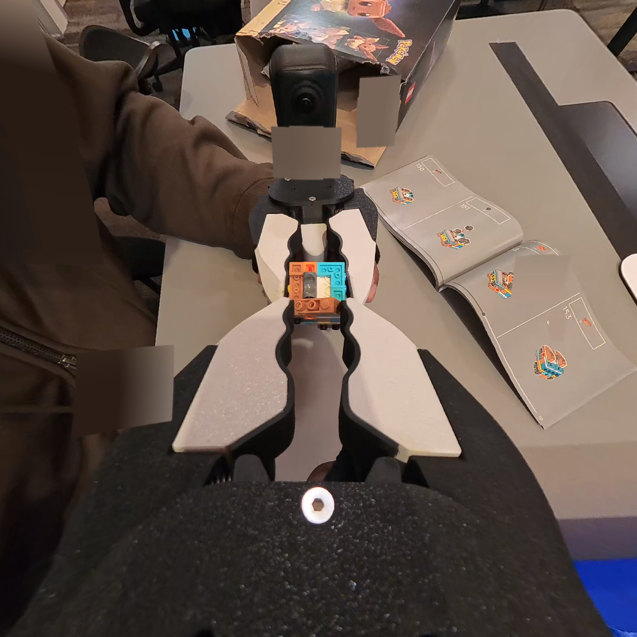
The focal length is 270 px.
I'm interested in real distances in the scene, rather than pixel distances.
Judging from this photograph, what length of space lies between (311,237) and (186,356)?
19.4cm

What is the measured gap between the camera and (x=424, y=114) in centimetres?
43.0

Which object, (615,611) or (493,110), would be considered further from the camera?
(493,110)

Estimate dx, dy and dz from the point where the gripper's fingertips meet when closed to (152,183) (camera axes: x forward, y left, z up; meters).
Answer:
(0.167, 0.193, 0.149)

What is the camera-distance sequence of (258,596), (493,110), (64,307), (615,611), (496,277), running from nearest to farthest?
(258,596), (615,611), (64,307), (496,277), (493,110)

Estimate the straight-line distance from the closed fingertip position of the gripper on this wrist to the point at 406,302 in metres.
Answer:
0.201

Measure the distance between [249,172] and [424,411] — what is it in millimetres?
311

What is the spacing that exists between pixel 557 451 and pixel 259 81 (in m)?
0.662

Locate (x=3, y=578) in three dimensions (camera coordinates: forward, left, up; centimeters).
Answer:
(20.2, 23.9, -19.7)

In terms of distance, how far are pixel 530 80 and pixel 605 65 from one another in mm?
139

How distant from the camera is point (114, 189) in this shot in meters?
0.328

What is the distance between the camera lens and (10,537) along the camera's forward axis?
19.9 cm

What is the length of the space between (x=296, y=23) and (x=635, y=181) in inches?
20.82

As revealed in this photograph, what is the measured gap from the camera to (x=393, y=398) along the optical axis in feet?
0.250

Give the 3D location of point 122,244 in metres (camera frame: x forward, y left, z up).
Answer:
(0.459, 0.336, 0.128)

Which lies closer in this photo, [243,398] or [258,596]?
[258,596]

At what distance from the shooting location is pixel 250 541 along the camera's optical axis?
4.5 cm

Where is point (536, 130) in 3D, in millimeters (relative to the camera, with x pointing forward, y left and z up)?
(409, -334, 287)

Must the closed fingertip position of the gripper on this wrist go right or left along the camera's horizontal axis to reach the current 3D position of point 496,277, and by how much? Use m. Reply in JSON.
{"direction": "right", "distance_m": 0.191}

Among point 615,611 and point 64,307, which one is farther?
point 64,307

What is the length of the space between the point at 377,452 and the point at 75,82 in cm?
41.6

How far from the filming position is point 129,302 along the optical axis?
296 mm

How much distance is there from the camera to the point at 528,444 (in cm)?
25.9

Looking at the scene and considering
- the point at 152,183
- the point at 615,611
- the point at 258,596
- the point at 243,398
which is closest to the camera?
the point at 258,596

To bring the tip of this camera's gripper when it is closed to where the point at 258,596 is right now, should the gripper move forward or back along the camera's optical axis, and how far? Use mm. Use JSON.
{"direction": "back", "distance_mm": 105}

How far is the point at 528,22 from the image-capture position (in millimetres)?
512

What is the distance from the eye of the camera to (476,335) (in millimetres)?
299
